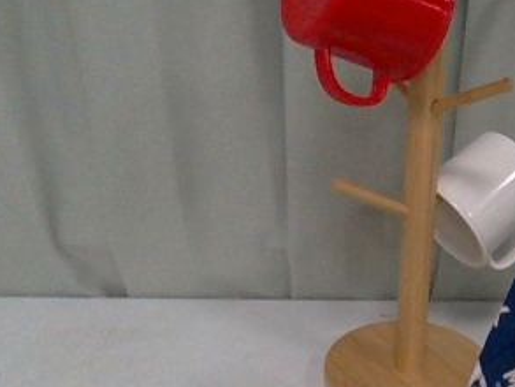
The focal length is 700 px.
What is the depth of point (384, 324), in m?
0.57
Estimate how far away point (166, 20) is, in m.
0.47
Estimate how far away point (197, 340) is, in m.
0.57
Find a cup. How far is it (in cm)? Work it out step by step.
Pixel: (489, 187)
Opposite edges: (486, 264), (493, 132)
Apparent span = sqrt((493 - 486)^2 + (264 - 132)^2) = 132 px
True span: about 8.9 cm
Distance = focal length * true span / apparent span = 700 * 8.9 / 132 = 47.2 cm
